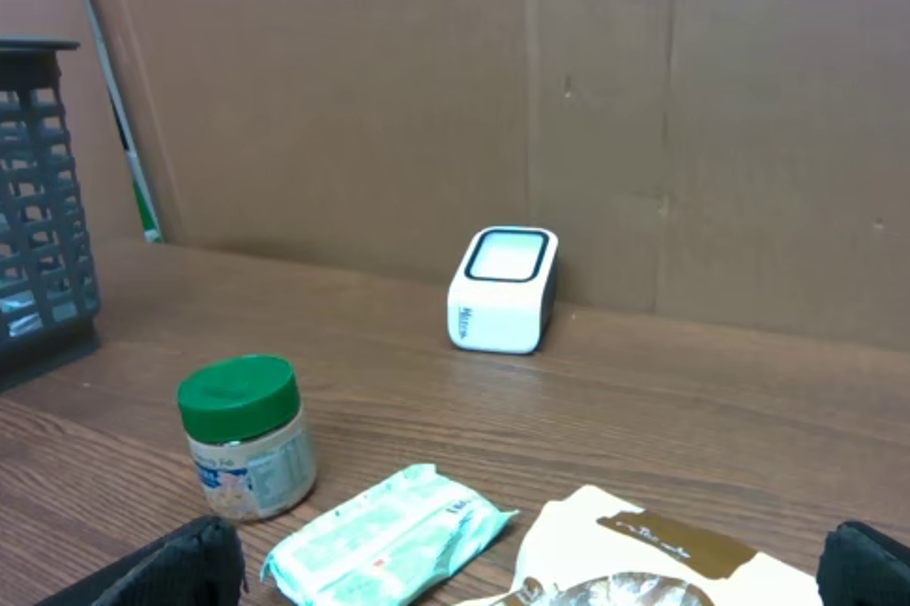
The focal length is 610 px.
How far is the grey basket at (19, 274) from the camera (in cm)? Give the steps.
Physical span: about 29.1 cm
Edges: (20, 40), (20, 373)
Span in the image = 373 - 40 = 333 px
Depth = focal length * physical span / span in the image = 610 * 29.1 / 333 = 53.3 cm
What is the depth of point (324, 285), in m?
0.767
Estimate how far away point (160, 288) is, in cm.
76.6
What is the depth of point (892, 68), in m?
0.487
